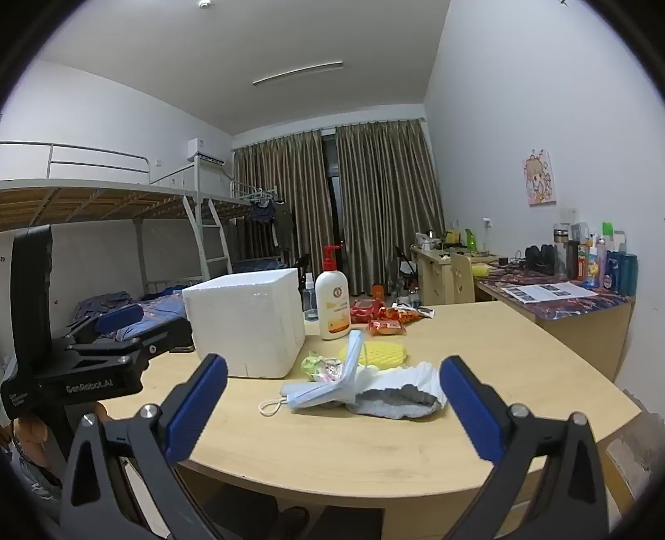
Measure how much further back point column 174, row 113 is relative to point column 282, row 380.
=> around 7ft
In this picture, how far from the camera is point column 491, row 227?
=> around 6ft
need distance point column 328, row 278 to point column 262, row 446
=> around 1ft
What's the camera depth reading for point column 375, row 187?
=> around 12ft
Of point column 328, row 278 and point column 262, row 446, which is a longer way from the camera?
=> point column 328, row 278
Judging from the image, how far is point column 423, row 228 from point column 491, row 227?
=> around 6ft
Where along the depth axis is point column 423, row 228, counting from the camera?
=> around 12ft
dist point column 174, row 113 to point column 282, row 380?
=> around 13ft
